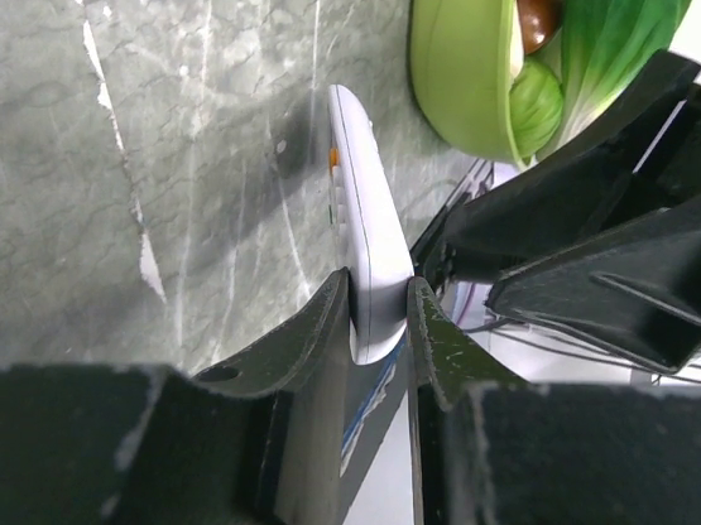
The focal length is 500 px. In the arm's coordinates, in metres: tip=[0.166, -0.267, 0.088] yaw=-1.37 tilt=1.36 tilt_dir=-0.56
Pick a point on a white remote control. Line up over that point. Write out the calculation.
White remote control: pixel (371, 244)
Spot straight below the gripper: (175, 269)
Error right in the picture: about -0.008 m, after correcting for the viewing angle (in raw pixels, the point is right of the landing spot)
Error up in the picture: about 0.014 m
Picture right, in the arm's axes = (cos(yaw), sin(yaw)) = (cos(-1.37), sin(-1.37)) = (0.199, -0.980)
Picture up, in the arm's axes = (-sin(yaw), cos(yaw)) = (0.980, 0.199)
Move = error right * picture right + error up * picture up = -0.008 * (0.199, -0.980) + 0.014 * (0.980, 0.199) = (0.012, 0.011) m
Goal = tip + move = (0.166, -0.267) + (0.012, 0.011) = (0.178, -0.256) m
Distance to move = sqrt(0.012^2 + 0.011^2) = 0.016 m
Lined up before moving (within 0.02 m)? 0.016 < 0.02, so yes
